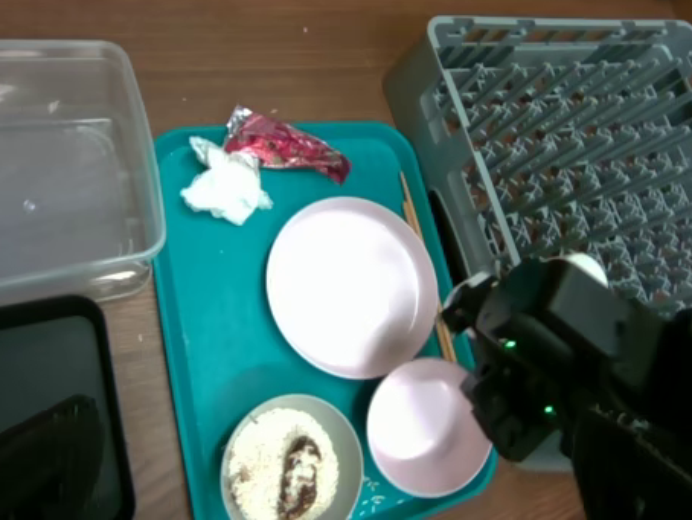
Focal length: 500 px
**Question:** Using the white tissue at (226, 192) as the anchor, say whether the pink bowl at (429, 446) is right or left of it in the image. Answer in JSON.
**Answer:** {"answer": "right"}

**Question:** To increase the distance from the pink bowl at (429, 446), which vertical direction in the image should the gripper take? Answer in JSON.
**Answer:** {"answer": "up"}

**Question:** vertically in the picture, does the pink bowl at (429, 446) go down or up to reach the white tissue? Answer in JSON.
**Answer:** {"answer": "up"}

